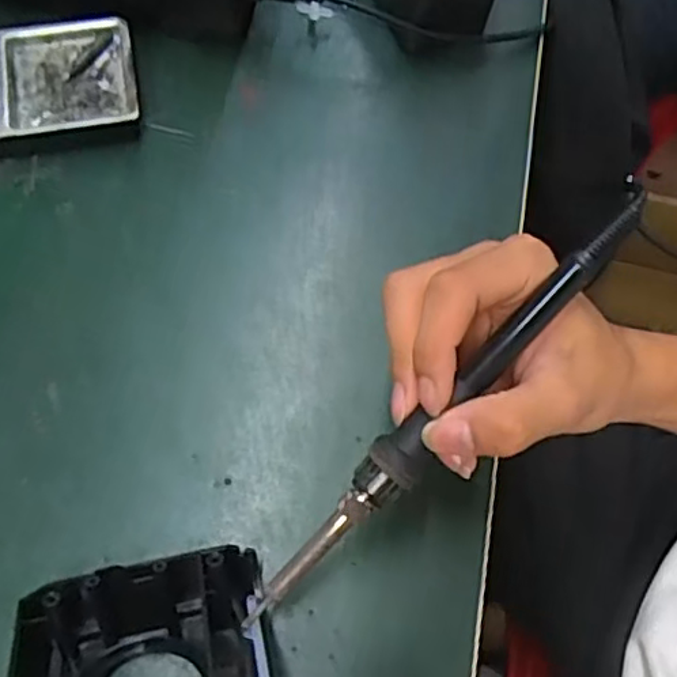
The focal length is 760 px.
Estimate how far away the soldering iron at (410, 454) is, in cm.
29.2
